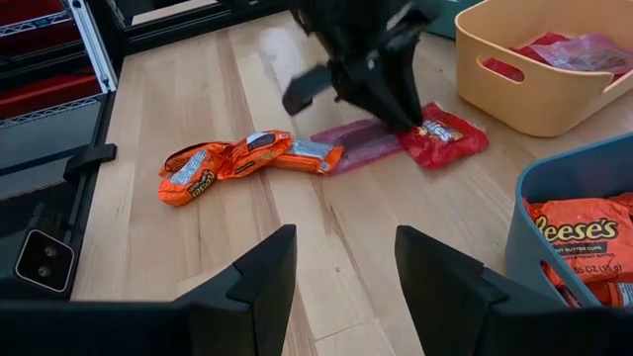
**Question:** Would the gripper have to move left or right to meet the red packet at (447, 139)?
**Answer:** right

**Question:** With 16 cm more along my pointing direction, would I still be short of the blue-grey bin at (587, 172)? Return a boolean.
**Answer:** False

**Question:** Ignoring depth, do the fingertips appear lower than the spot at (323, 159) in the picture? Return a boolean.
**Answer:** True

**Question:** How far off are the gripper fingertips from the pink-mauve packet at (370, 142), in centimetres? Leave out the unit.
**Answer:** 22.9

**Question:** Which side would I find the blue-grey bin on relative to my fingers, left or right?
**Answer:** right

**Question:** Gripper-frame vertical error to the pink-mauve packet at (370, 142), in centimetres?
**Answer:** 2.4 down

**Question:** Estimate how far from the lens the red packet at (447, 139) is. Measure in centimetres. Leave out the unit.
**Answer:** 30.0

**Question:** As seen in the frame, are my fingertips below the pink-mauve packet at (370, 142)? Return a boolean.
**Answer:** True

